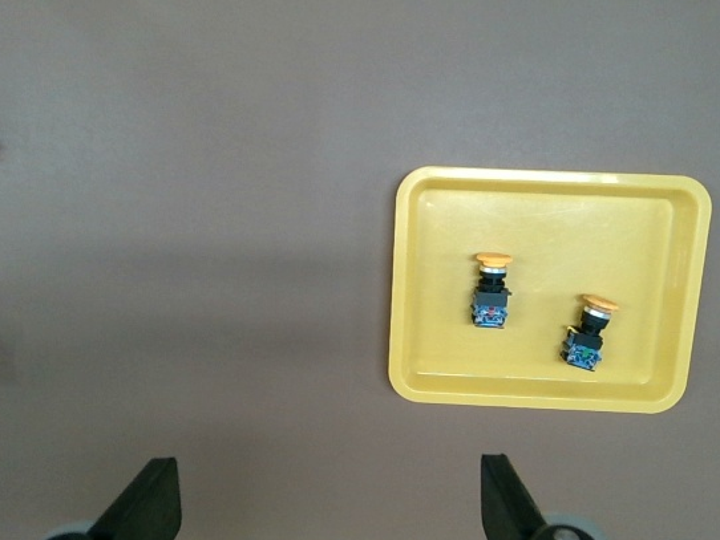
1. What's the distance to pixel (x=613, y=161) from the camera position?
It's about 559 mm away.
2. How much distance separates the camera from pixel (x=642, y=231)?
570 mm or so.
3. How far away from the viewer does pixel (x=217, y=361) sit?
Approximately 617 mm.
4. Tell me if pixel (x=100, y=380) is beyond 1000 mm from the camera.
no
